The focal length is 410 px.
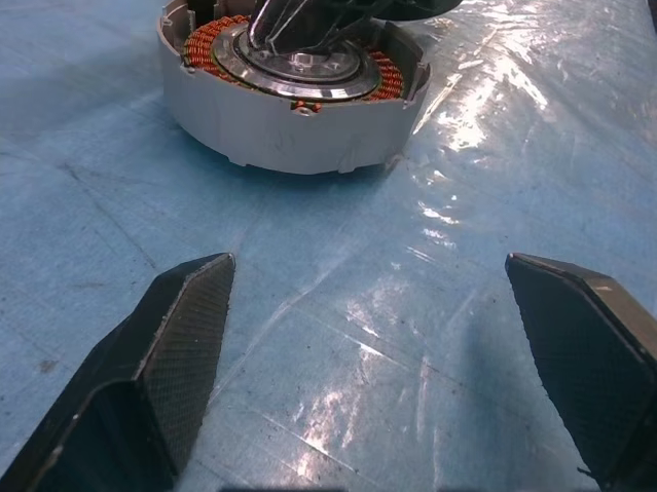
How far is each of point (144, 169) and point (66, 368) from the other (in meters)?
0.07

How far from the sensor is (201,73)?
114 mm

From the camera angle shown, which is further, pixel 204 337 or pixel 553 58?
pixel 553 58

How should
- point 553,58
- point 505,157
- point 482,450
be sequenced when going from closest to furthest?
1. point 482,450
2. point 505,157
3. point 553,58

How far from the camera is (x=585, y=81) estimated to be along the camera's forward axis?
0.24 meters

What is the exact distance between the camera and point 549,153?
0.18 m

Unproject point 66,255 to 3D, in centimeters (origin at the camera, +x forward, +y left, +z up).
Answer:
(10.7, 6.9, -0.2)

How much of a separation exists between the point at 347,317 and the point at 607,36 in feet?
1.17

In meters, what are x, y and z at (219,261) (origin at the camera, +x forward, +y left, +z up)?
(0.094, 0.025, -0.003)

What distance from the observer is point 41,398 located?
0.08 meters

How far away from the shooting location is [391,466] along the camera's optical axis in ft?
0.28

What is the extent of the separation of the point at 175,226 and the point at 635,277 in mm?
151

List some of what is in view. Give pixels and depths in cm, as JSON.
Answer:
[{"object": "housing", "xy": [292, 102], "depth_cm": 11.3}]

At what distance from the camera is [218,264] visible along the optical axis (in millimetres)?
93

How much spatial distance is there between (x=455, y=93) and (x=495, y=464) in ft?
0.57

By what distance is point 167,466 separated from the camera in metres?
0.07

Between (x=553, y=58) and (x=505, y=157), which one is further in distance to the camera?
(x=553, y=58)

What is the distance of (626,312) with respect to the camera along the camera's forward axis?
67 millimetres
